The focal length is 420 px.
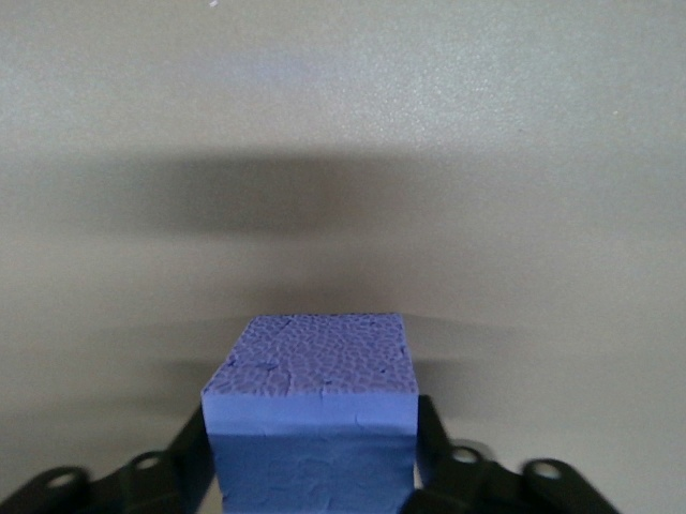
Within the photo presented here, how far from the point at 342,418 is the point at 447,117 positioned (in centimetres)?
10.5

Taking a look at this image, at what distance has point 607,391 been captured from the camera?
6.70 inches

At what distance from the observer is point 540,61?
13.8 centimetres

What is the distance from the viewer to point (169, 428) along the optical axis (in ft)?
0.608

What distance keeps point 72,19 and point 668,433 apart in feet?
0.920

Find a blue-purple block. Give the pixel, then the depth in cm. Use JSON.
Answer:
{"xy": [312, 418], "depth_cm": 11.4}

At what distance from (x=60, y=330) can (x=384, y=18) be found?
0.177 m

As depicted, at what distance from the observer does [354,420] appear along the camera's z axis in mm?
114

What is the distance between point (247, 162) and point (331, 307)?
64mm

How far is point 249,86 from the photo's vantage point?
145 millimetres

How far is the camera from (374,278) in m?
0.162

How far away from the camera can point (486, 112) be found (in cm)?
14.3

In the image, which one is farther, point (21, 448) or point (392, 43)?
point (21, 448)

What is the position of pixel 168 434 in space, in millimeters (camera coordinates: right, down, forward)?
(-80, 79, 186)

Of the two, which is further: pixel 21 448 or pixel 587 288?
pixel 21 448

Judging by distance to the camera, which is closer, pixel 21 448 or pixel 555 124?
pixel 555 124

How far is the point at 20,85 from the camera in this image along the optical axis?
0.148 meters

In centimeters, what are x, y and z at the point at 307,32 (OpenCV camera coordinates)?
(-1.3, -7.6, 13.9)
